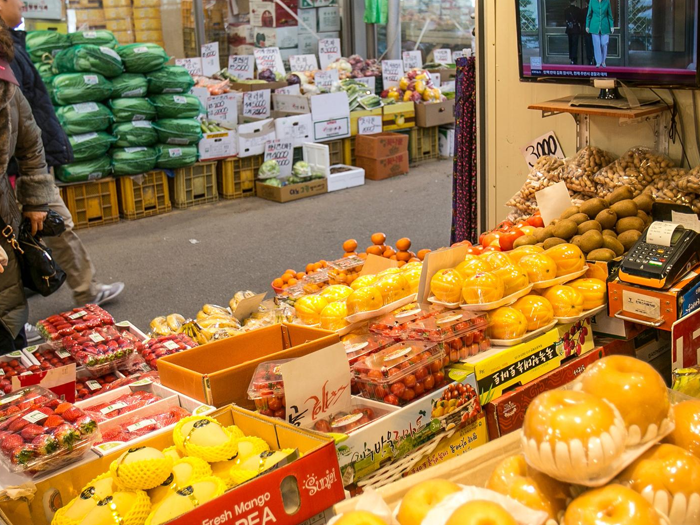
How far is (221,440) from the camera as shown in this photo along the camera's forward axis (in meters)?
1.90

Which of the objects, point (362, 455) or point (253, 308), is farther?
point (253, 308)

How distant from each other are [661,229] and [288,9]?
7763 millimetres

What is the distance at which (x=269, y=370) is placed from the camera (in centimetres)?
224

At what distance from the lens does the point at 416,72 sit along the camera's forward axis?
9377 mm

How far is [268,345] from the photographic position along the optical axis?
2.66 m

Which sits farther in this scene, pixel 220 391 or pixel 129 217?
pixel 129 217

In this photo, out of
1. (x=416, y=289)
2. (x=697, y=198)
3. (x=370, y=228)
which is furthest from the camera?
(x=370, y=228)

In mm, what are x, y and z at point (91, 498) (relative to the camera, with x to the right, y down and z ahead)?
(-570, 520, 1743)

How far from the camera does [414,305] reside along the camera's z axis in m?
2.83

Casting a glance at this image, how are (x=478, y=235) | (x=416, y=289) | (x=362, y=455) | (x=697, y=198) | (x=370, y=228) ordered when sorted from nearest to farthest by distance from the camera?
(x=362, y=455) → (x=416, y=289) → (x=697, y=198) → (x=478, y=235) → (x=370, y=228)

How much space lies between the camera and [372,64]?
973 centimetres

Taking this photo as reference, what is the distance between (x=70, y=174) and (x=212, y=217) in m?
1.32

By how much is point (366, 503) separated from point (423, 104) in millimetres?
7922

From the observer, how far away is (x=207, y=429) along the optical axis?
1921mm

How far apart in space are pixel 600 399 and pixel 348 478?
0.86 meters

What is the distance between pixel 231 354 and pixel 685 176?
2143 mm

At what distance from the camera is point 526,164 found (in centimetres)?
444

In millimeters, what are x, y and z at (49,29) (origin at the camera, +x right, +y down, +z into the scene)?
(-2936, -2283, 7586)

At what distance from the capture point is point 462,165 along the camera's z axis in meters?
4.84

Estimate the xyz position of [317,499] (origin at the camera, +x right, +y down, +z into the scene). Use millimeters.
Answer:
(-74, 534, 1803)

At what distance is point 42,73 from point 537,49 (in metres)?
4.59

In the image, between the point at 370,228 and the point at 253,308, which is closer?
the point at 253,308
